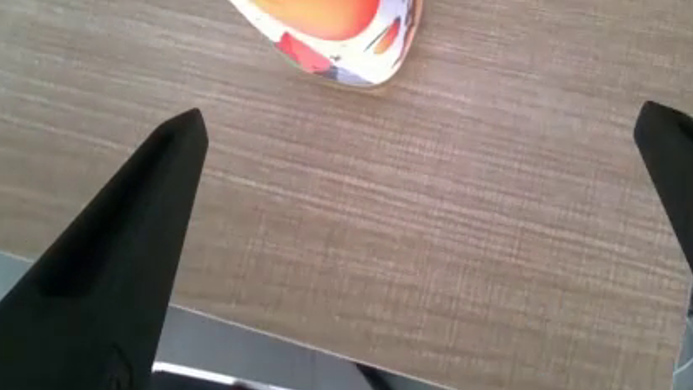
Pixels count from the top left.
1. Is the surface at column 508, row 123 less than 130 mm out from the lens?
No.
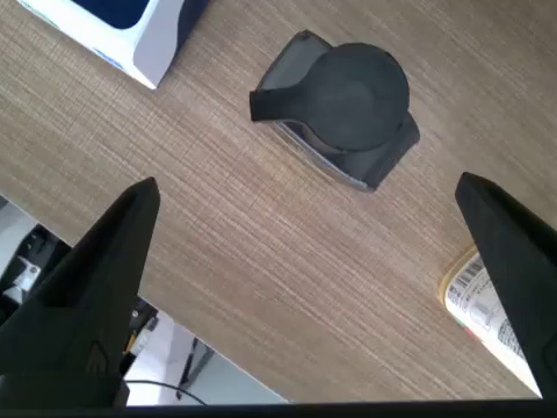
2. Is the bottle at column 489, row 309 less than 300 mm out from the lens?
Yes.
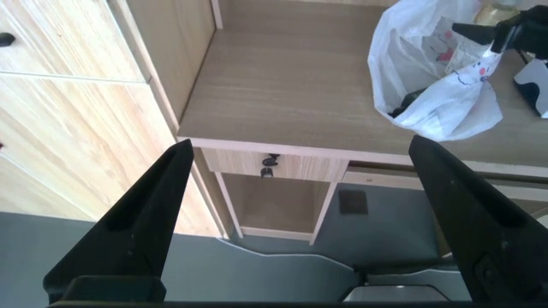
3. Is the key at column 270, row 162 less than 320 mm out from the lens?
No.
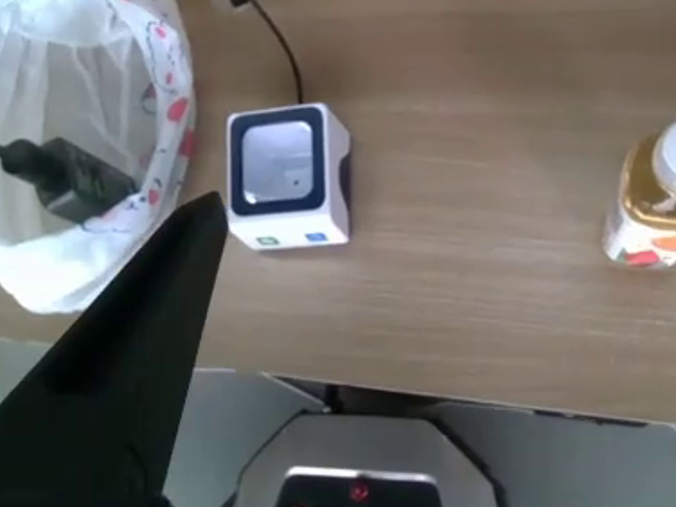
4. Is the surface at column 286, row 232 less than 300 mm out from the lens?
No.
